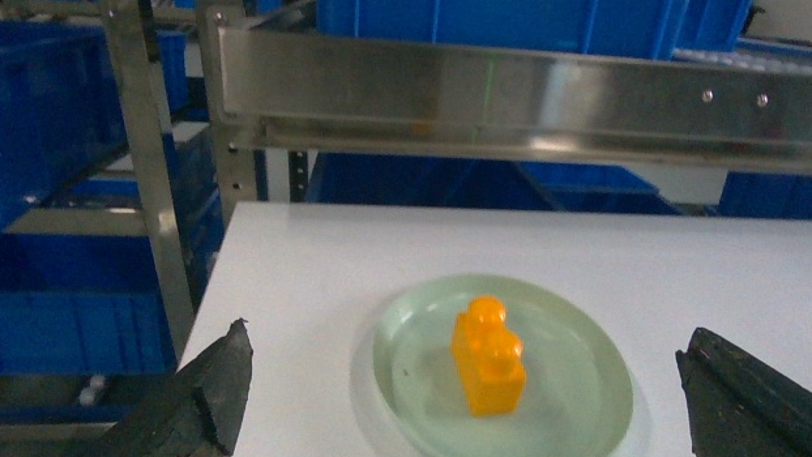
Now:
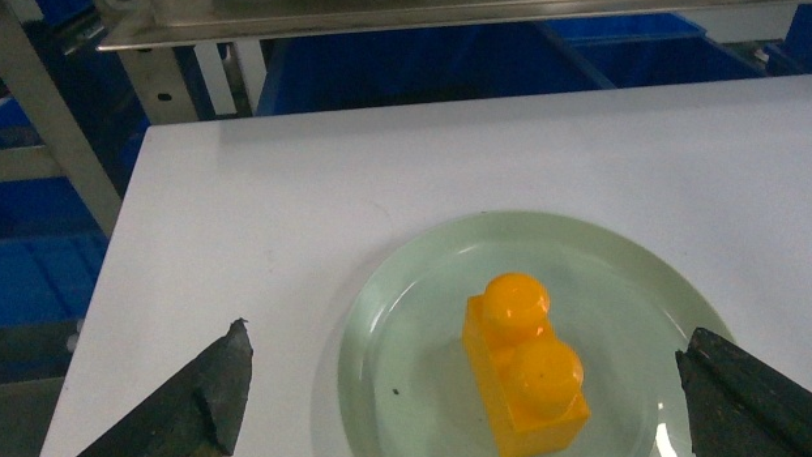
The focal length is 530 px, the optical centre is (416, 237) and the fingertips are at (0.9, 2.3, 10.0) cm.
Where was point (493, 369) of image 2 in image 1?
[469, 352]
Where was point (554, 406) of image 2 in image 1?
[504, 364]
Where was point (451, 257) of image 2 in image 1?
[445, 299]
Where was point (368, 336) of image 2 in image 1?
[389, 341]
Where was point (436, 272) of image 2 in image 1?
[435, 307]
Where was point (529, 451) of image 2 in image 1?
[489, 406]
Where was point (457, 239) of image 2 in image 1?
[450, 289]
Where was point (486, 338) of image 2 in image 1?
[466, 334]
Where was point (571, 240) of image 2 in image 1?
[524, 297]
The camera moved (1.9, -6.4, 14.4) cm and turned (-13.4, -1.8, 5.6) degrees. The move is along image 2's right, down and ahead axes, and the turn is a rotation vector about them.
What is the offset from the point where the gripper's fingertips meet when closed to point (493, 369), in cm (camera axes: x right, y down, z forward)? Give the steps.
Match in image 1: (469, 352)
Lens distortion: small
Without the rotation = (469, 352) rotated by (13.4, 1.8, -5.6) degrees = (489, 220)
Disparity in y = 220 - 369 = -149 px
Pixels from centre = 220 - 237 = -17 px
Depth = (focal length * move down - pixels from centre * move ahead) / disparity = (530 * (-6.4) - (-17) * 14.4) / (-149) = (-3392 - (-244.8)) / (-149) = -3147.2 / (-149) = 21.1 cm
Right of the camera = (x - centre x) * depth / focal length = (493 - 416) * 21.1 / 530 = 3.1 cm
Down from the camera = (y - centre y) * depth / focal length = (369 - 237) * 21.1 / 530 = 5.3 cm
Offset = (right, down, depth) - fingertips = (3.1, 5.3, 21.1) - (0.9, 2.3, 10.0) = (2.2, 3.0, 11.1) cm
Would closing now pinch that exact spot? no
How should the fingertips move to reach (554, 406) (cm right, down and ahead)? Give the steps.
Match in image 1: (504, 364)
Lens distortion: small
Without the rotation = (504, 364) rotated by (13.4, 1.8, -5.6) degrees = (525, 229)
Disparity in y = 229 - 406 = -177 px
Pixels from centre = 229 - 237 = -8 px
Depth = (focal length * move down - pixels from centre * move ahead) / disparity = (530 * (-6.4) - (-8) * 14.4) / (-177) = (-3392 - (-115.2)) / (-177) = -3276.8 / (-177) = 18.5 cm
Right of the camera = (x - centre x) * depth / focal length = (554 - 416) * 18.5 / 530 = 4.8 cm
Down from the camera = (y - centre y) * depth / focal length = (406 - 237) * 18.5 / 530 = 5.9 cm
Offset = (right, down, depth) - fingertips = (4.8, 5.9, 18.5) - (0.9, 2.3, 10.0) = (3.9, 3.6, 8.5) cm
Would closing now pinch that exact spot? no
